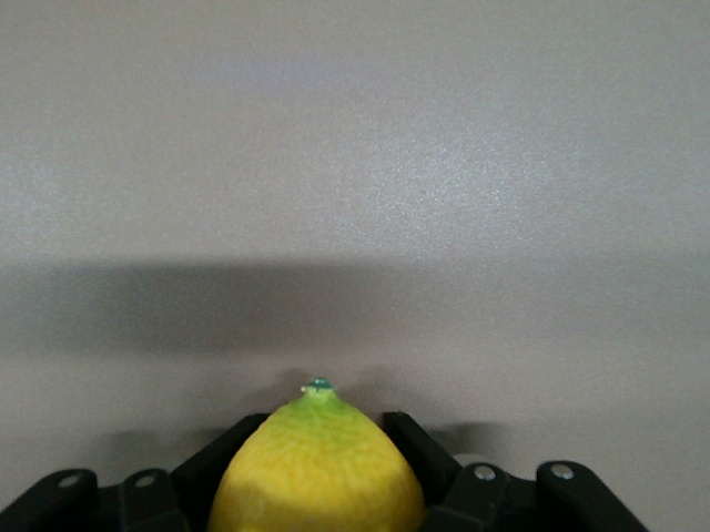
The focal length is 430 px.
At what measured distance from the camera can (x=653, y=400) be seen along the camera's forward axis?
145mm

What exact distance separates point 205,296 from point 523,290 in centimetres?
10.4

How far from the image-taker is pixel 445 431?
0.144 m

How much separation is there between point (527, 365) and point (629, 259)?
0.161 feet

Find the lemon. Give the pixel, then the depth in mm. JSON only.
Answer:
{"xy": [316, 466], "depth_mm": 107}

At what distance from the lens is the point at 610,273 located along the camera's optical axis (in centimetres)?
14.2

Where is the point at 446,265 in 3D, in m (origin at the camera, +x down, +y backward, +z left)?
(-0.001, -0.141, -0.029)

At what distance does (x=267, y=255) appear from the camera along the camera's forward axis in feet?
0.457

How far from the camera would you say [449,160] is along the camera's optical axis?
0.139 meters

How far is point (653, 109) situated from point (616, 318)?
70mm

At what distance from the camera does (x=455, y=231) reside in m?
0.140

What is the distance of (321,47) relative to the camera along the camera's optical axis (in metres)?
0.136

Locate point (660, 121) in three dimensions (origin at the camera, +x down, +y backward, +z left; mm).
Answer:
(-48, -140, -100)

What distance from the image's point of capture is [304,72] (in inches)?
5.36
